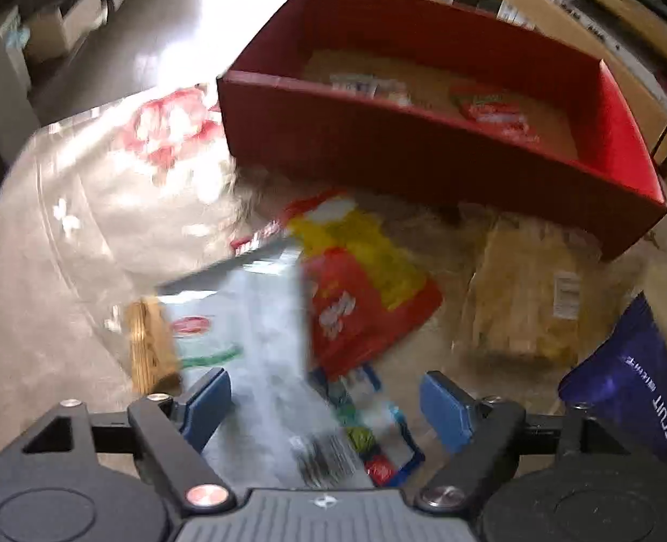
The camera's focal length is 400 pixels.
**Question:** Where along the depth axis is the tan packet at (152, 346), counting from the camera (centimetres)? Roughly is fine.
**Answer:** The depth is 18 cm.

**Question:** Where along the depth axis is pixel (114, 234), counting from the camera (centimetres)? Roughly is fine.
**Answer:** The depth is 21 cm.

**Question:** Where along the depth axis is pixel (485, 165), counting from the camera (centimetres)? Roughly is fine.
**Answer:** The depth is 20 cm.

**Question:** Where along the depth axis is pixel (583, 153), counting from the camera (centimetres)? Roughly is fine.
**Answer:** The depth is 28 cm.

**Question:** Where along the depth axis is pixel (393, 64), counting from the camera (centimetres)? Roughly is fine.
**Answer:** The depth is 31 cm.

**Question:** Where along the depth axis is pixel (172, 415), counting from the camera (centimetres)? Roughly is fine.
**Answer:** The depth is 10 cm.

